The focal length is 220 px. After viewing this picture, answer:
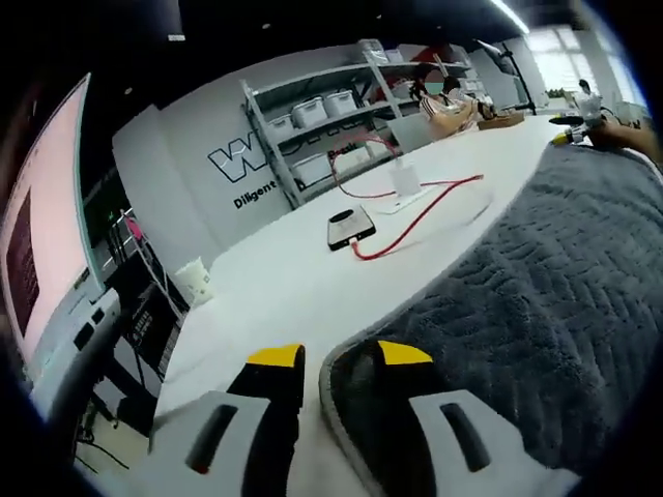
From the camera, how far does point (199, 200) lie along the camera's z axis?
6.811 feet

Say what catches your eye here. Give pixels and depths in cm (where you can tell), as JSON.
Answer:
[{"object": "paper cup", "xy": [193, 283], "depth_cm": 38.0}, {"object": "white table", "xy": [280, 285], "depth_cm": 31.5}, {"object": "dark grey towel", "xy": [539, 311]}, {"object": "phone", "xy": [350, 226], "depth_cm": 37.3}, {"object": "red cable", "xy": [418, 220]}]

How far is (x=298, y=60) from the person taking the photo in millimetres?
2130

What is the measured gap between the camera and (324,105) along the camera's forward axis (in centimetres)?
193.3

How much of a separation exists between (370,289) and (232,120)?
2.677m

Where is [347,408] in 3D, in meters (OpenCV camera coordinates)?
(0.007, 0.095, 0.104)

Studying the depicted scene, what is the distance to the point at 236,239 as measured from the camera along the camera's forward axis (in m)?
2.348

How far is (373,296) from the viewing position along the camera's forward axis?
0.657ft

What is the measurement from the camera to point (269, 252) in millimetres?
499

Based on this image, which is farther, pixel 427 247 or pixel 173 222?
pixel 173 222

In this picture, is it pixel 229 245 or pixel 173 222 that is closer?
pixel 173 222

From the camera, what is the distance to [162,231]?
1.785 m

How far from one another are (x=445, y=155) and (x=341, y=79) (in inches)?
91.61

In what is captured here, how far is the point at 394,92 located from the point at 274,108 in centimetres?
174.1

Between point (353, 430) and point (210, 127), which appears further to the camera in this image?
point (210, 127)

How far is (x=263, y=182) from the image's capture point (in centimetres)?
234.7

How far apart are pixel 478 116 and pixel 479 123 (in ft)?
0.261

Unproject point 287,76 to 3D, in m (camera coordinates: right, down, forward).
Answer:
(-0.619, -2.216, 2.142)
